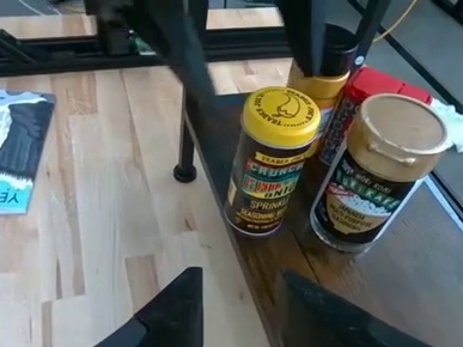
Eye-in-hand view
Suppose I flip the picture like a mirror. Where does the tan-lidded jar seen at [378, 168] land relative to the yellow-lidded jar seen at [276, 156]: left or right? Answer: Left
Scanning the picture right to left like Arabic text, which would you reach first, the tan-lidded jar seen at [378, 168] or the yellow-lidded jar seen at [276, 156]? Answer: The tan-lidded jar
